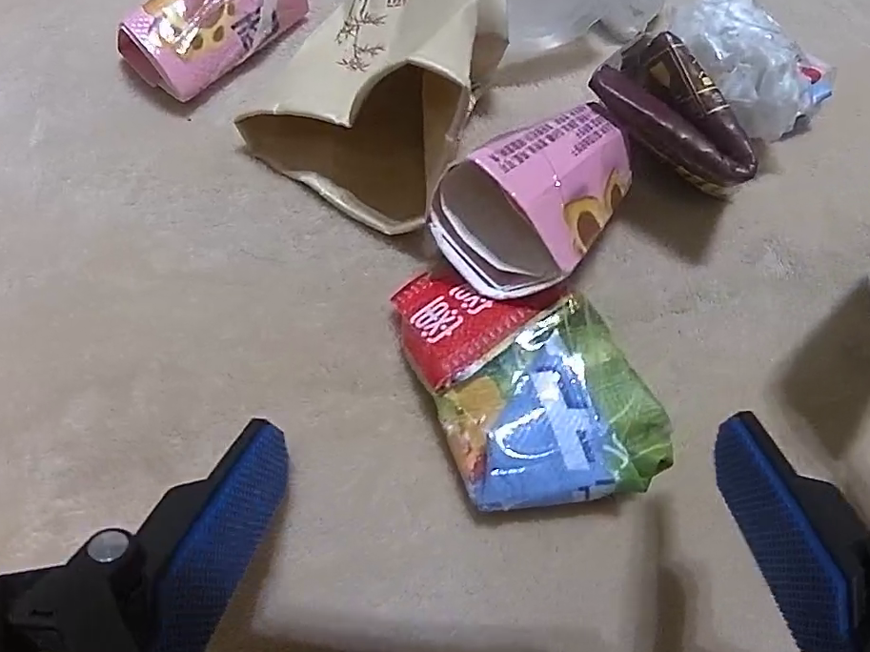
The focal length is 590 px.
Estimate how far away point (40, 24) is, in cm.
16.5
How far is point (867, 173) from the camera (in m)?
0.224
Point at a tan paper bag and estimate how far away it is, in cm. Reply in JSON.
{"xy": [335, 112], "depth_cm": 14.0}
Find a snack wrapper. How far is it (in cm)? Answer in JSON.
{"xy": [547, 417], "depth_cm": 12.2}
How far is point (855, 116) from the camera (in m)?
0.241
